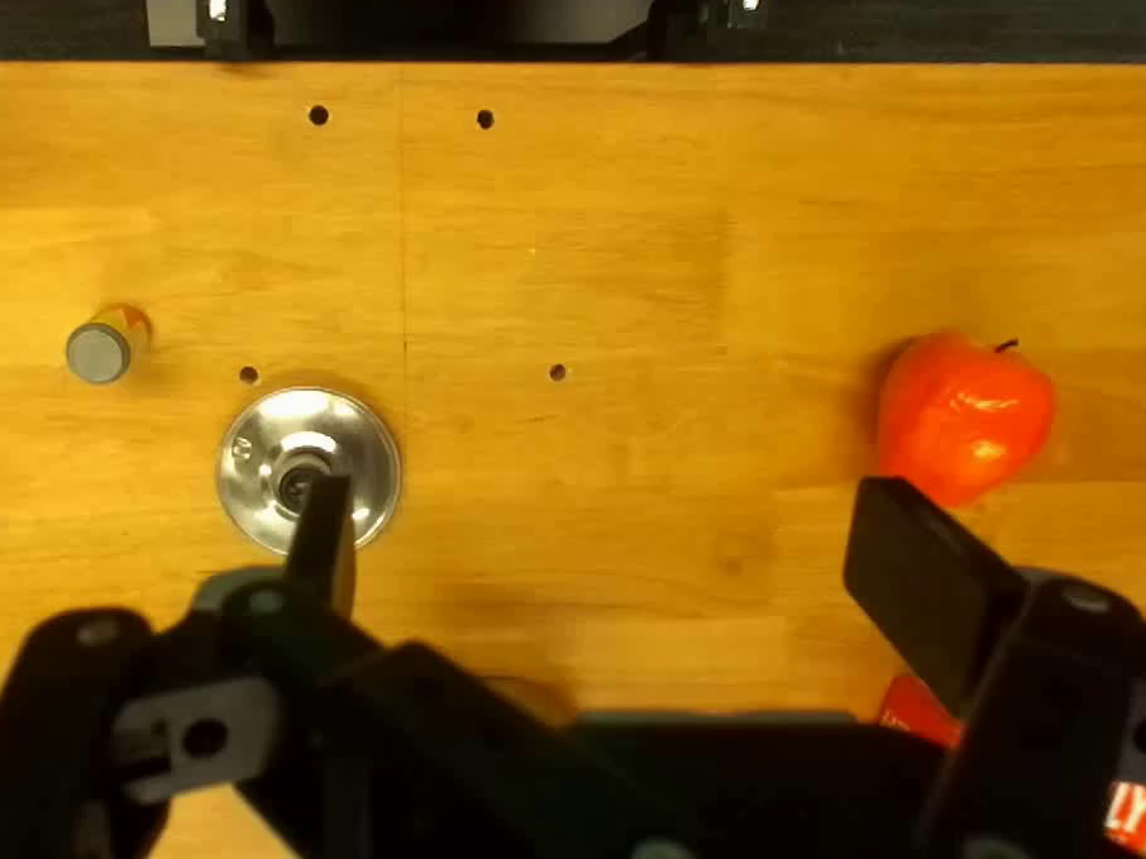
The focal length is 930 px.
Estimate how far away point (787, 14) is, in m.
1.177
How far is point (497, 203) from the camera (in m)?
0.457
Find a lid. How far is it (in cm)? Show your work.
Position in the image: (275, 437)
Edges: (216, 478), (400, 458)
Size in pixels = sqrt((400 - 216)^2 + (478 - 458)^2) = 185 px
Physical size ≈ 9.5 cm
Depth = focal length * physical size / size in pixels = 930 * 9.5 / 185 = 47.8 cm
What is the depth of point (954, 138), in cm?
45.9
